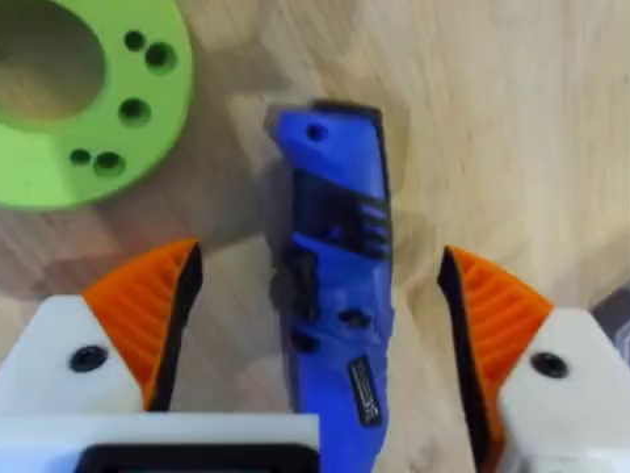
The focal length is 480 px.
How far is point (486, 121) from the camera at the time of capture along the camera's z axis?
0.774 feet

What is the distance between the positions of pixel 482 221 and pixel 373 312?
0.349ft

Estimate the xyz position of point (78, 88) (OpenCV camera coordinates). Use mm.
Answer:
(-73, -46, 147)

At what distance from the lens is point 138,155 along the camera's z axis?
14.9cm

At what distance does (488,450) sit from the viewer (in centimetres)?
13.6

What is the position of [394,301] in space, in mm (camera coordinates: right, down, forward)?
(43, 36, 263)

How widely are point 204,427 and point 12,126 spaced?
0.097 meters

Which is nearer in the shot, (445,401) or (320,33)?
(320,33)

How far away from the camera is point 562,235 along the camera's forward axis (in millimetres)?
308

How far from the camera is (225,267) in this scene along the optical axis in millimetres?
205

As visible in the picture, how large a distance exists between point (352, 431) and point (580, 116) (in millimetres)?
209

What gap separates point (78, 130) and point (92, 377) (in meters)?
0.072

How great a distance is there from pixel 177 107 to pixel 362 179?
6.7 cm

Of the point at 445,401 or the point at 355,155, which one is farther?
the point at 445,401

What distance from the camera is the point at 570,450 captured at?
11.7cm

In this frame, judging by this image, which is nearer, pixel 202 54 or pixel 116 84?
pixel 116 84

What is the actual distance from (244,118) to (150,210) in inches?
1.95

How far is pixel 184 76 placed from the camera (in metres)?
0.144

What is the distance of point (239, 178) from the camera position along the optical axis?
189 millimetres

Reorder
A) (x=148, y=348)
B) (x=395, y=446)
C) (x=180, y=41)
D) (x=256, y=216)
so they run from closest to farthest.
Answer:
(x=180, y=41), (x=148, y=348), (x=256, y=216), (x=395, y=446)

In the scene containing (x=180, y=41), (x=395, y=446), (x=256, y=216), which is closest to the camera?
(x=180, y=41)

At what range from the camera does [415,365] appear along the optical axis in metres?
0.297

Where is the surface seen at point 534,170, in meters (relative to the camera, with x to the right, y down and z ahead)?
(0.123, -0.037, 0.269)
